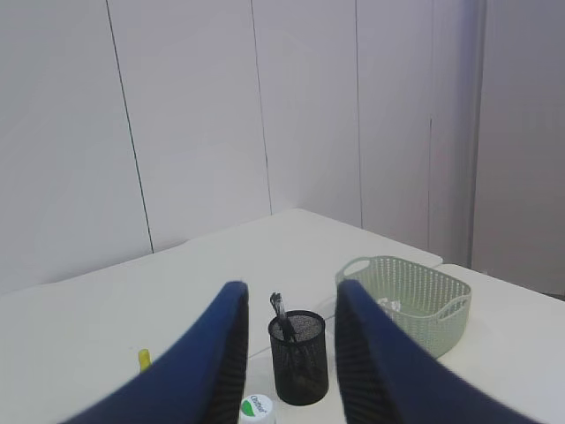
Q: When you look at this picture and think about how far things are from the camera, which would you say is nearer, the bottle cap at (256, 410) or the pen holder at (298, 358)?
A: The bottle cap, I think.
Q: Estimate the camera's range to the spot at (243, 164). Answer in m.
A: Estimated at 1.343 metres.
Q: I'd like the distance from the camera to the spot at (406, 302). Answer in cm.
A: Somewhere near 82.0 centimetres.
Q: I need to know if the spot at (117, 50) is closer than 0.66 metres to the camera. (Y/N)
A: N
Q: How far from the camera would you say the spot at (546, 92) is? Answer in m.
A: It's 1.632 metres away.
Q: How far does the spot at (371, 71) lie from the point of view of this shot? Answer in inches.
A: About 61.3 inches.
